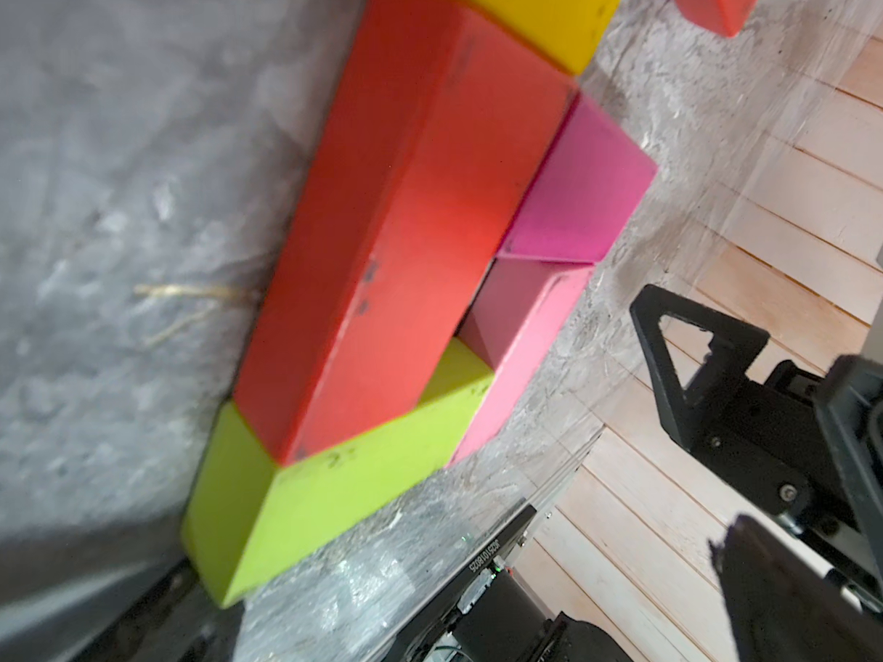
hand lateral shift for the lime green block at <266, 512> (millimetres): left: 32
